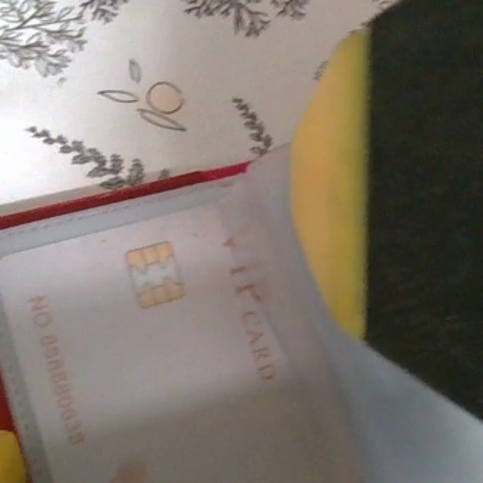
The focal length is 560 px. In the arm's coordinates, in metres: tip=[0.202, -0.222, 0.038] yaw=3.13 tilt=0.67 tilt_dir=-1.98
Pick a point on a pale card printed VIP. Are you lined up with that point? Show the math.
Pale card printed VIP: at (186, 455)
Going straight down, the gripper lands at: (275, 438)
Error right in the image ≈ -0.017 m
Error up in the image ≈ -0.002 m
Image right, in the arm's axes = (cos(yaw), sin(yaw)) = (cos(3.13), sin(3.13)) = (-1.000, 0.012)
Image up, in the arm's axes = (-sin(yaw), cos(yaw)) = (-0.012, -1.000)
Move = error right · image right + error up · image up = -0.017 · (-1.000, 0.012) + (-0.002) · (-0.012, -1.000) = (0.017, 0.002) m
New position = tip + move = (0.202, -0.222) + (0.017, 0.002) = (0.219, -0.220) m
Length of the move = √(0.017² + 0.002²) = 0.017 m
Lined up (within 0.02 m)? 0.017 < 0.02, so yes
